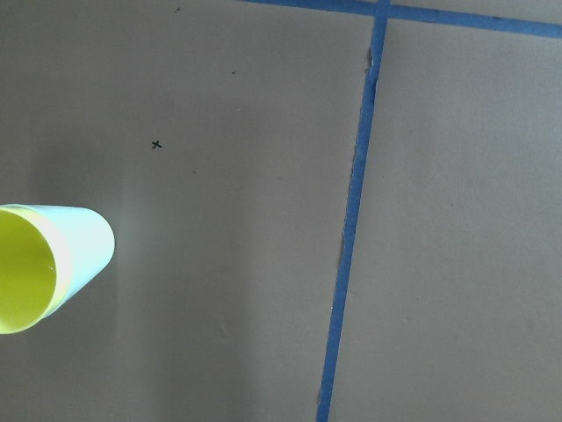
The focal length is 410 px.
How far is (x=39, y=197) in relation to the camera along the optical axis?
1.102 ft

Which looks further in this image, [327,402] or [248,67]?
[327,402]

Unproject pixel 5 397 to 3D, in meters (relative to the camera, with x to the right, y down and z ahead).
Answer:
(-0.243, 0.165, 0.355)

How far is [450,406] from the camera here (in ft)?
1.131

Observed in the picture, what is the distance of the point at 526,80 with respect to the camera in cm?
31.6

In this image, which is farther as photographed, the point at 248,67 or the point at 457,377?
the point at 457,377

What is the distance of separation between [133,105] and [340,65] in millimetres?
167

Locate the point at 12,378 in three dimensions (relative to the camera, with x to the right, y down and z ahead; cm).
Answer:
(-23.5, 14.7, 35.3)

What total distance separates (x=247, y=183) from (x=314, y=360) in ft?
0.523

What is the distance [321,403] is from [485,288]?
0.549 ft

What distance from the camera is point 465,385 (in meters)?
0.343

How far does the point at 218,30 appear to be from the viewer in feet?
1.045

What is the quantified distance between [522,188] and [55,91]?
0.383m

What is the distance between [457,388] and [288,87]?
0.287 m

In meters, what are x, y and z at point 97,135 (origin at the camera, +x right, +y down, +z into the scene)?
(-0.150, -0.060, 0.329)

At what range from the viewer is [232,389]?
348 millimetres

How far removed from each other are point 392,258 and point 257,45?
203 mm

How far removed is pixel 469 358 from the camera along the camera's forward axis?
0.340 metres

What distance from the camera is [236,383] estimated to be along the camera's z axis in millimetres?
348

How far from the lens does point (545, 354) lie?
33.8 centimetres
